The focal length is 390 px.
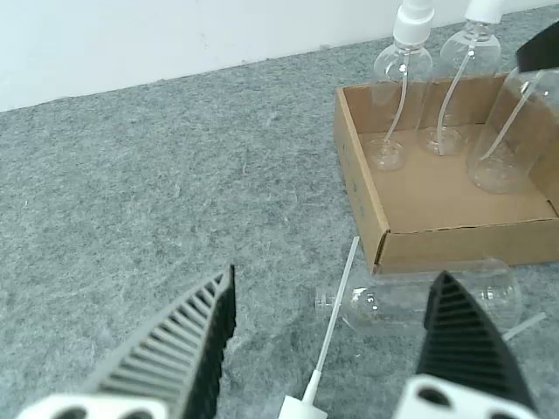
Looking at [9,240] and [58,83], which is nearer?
[9,240]

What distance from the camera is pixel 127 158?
39.9 cm

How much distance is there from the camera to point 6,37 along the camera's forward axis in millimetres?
432

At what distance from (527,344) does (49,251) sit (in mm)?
359

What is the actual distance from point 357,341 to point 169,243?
168 millimetres

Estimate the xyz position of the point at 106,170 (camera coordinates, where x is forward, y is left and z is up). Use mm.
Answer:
(389, 169, 41)

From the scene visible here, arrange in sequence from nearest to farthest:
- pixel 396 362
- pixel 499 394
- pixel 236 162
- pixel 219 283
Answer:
pixel 499 394
pixel 219 283
pixel 396 362
pixel 236 162

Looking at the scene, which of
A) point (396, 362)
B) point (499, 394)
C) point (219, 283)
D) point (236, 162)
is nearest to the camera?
point (499, 394)

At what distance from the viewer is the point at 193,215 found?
0.343 m

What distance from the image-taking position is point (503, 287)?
26.1cm

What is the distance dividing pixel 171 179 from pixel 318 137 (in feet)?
0.498

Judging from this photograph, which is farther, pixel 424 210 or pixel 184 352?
pixel 424 210

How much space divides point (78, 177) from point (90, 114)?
0.343ft

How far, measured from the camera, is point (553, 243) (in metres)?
0.264

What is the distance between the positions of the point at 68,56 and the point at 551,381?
55.0 centimetres

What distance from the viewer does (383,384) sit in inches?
9.62

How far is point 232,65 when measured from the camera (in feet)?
1.716

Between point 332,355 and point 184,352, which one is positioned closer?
point 184,352

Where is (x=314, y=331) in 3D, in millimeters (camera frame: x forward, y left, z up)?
(268, -24, -81)

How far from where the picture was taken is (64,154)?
0.409 meters

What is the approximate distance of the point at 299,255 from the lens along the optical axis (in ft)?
1.010

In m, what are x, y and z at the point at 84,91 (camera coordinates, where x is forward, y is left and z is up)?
(0.496, 0.244, 0.152)

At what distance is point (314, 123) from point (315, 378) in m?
0.262
